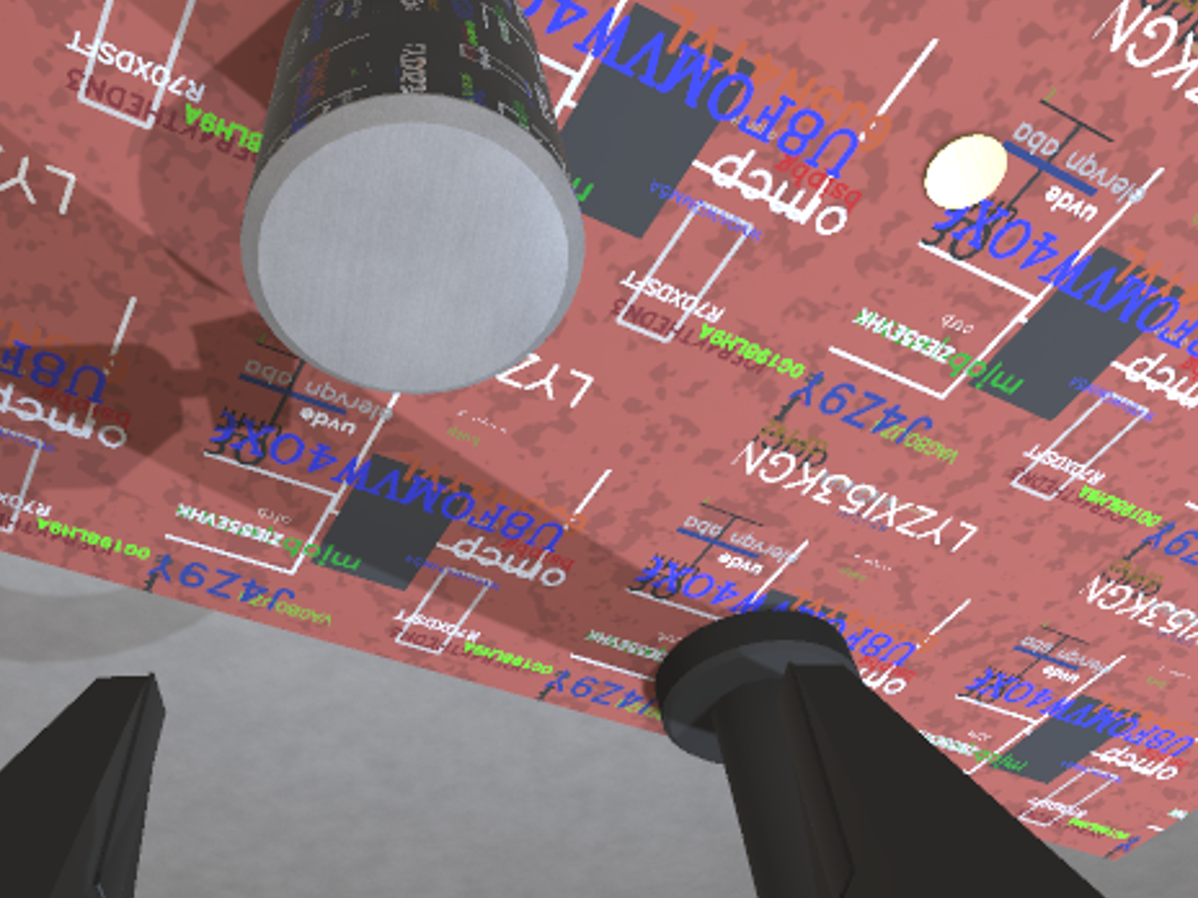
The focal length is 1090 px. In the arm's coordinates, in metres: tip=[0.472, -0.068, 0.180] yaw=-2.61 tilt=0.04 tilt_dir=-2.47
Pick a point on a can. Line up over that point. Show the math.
Can: pixel (411, 179)
Going straight down, the gripper lands at: (445, 247)
Gap right in the image ~ -0.006 m
Gap up in the image ~ 0.017 m
Image right, in the arm's axes = (cos(yaw), sin(yaw)) = (cos(-2.61), sin(-2.61)) = (-0.862, -0.507)
Image up, in the arm's axes = (-sin(yaw), cos(yaw)) = (0.507, -0.862)
Move = gap right * image right + gap up * image up = -0.006 * (-0.862, -0.507) + 0.017 * (0.507, -0.862) = (0.014, -0.012) m
Goal = tip + move = (0.472, -0.068) + (0.014, -0.012) = (0.486, -0.080) m
Length of the move = sqrt(0.014**2 + (-0.012)**2) = 0.018 m
Lined up to begin with (within 0.02 m)? 0.018 < 0.02, so yes
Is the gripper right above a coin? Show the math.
Coin: pixel (964, 171)
Going straight down, the gripper lands at: (445, 247)
Gap right in the image ~ 0.166 m
Gap up in the image ~ -0.042 m, after correcting for the viewing angle (in raw pixels, the point is above the landing spot)
Image right, in the arm's axes = (cos(yaw), sin(yaw)) = (cos(-2.61), sin(-2.61)) = (-0.862, -0.507)
Image up, in the arm's axes = (-sin(yaw), cos(yaw)) = (0.507, -0.862)
Move = gap right * image right + gap up * image up = 0.166 * (-0.862, -0.507) + (-0.042) * (0.507, -0.862) = (-0.164, -0.048) m
Goal = tip + move = (0.472, -0.068) + (-0.164, -0.048) = (0.308, -0.116) m
Length of the move = sqrt((-0.164)**2 + (-0.048)**2) = 0.171 m
Lined up (within 0.02 m)? 0.171 >= 0.02, so no
